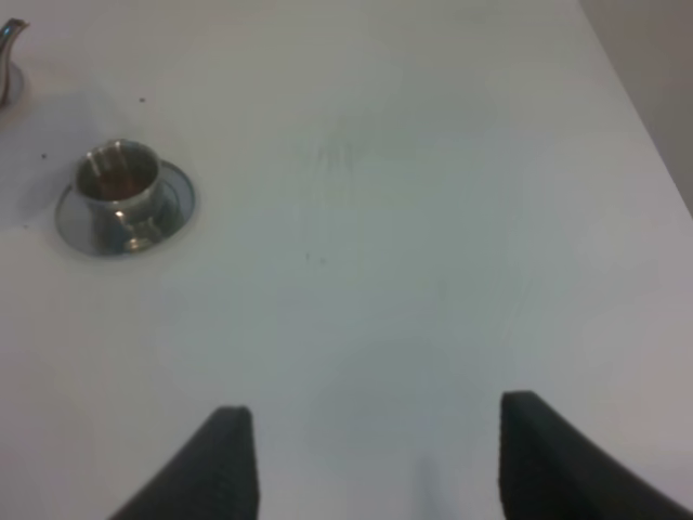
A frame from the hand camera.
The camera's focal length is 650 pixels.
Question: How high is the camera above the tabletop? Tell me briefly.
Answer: The lens's height over the tabletop is 36.3 cm.

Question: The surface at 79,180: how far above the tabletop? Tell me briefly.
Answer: Relative to the tabletop, the height of the surface at 79,180 is 4.6 cm.

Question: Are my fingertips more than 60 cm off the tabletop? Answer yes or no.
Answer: no

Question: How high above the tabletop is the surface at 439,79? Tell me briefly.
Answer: Measured up from the tabletop, the surface at 439,79 is at 0.0 cm.

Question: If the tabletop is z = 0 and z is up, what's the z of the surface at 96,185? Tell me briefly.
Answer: Relative to the tabletop, the height of the surface at 96,185 is 3.6 cm.

